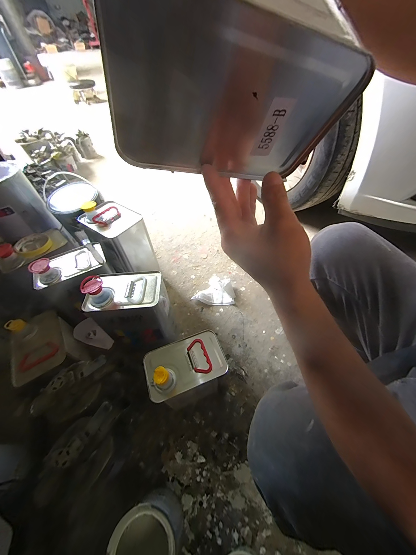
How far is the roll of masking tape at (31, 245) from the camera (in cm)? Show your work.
Opposite edges: (17, 252), (51, 239)
Physical size ~ 10.2 cm
Size in pixels = sqrt((51 - 17)**2 + (252 - 239)**2) = 36 px
Focal length ~ 200 px
Distance from the camera = focal length * physical size / size in pixels = 200 * 10.2 / 36 = 56.7 cm
